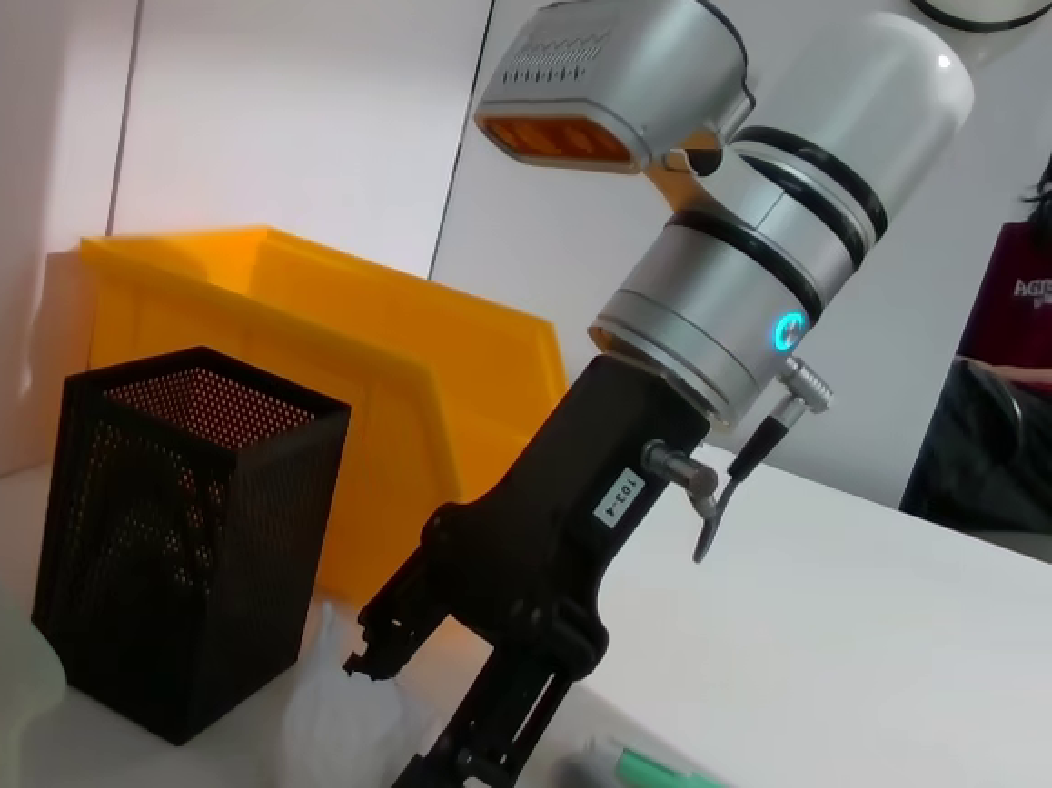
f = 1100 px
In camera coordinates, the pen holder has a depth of 14.0 inches.
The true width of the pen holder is 3.8 inches.
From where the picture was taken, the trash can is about 17.8 inches away.
